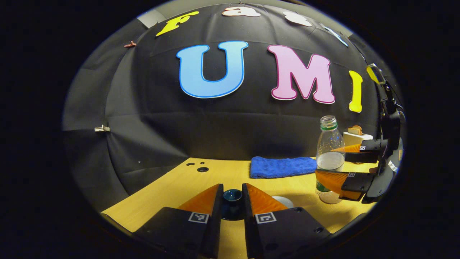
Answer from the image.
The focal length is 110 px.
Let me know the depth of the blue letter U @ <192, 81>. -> Estimated at 42.3cm.
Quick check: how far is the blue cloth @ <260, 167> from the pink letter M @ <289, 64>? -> Somewhere around 52.9cm.
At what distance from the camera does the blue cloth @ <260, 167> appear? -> Approximately 45.0cm.
